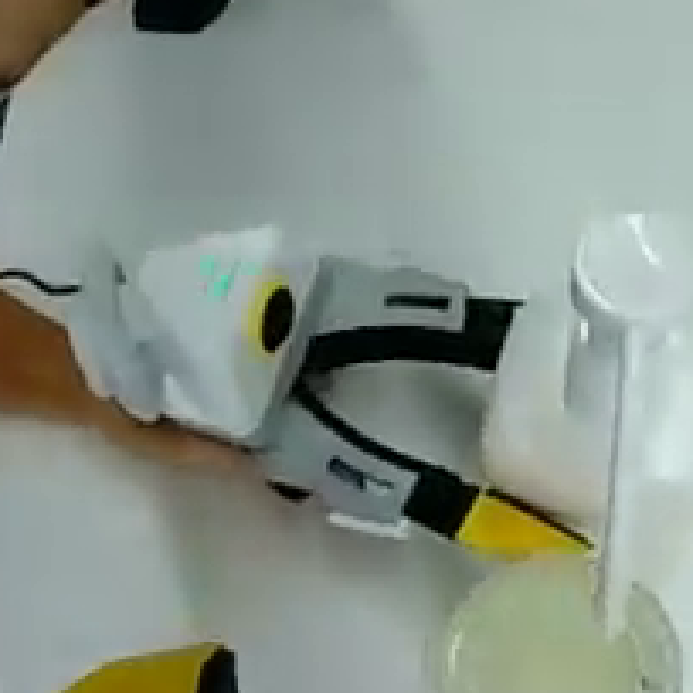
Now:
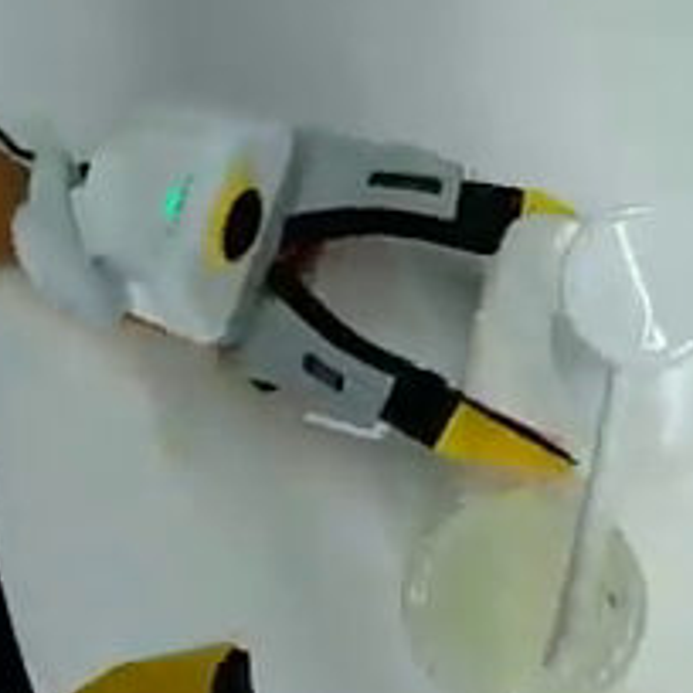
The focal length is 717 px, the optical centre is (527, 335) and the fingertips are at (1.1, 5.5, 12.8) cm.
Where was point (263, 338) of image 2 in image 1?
[290, 443]
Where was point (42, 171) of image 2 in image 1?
[91, 279]
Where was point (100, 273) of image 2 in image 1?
[143, 359]
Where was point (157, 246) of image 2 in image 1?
[203, 325]
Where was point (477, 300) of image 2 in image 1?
[482, 420]
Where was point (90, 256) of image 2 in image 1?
[135, 342]
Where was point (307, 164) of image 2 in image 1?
[328, 290]
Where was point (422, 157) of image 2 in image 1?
[430, 280]
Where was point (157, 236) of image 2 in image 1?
[204, 315]
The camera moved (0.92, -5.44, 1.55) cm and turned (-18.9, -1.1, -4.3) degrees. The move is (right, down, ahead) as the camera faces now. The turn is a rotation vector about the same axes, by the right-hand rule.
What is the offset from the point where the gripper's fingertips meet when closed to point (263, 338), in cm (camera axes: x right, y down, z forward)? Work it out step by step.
Match in image 1: (290, 443)
Lens distortion: small
Corrected for the turn = (290, 443) rotated by (18.9, 1.1, 4.3) degrees = (305, 187)
Shift in y = 187 - 338 = -151 px
Pixels from centre = 187 - 335 = -148 px
Depth = (focal length × move down - pixels from centre × move ahead) / shift = (717 × (-5.44) - (-148) × 1.55) / (-151) = (-3900.48 - (-229.4)) / (-151) = -3671.08 / (-151) = 24.3 cm
Right of the camera ≈ -9.4 cm
Down from the camera ≈ 0.1 cm
From the fingertips = (right, down, depth) - fingertips = (-9.4, 0.1, 24.3) - (1.1, 5.5, 12.8) = (-10.5, -5.4, 11.5) cm
Between the fingers? no
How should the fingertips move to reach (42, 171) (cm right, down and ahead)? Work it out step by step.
Match in image 1: (91, 279)
Lens distortion: too large to triangulate
Estimated depth ≈ 17.7 cm
Right of the camera ≈ -14.7 cm
Down from the camera ≈ -5.0 cm
From the fingertips = (right, down, depth) - fingertips = (-14.7, -5.0, 17.7) - (1.1, 5.5, 12.8) = (-15.8, -10.5, 4.9) cm
Between the fingers? no
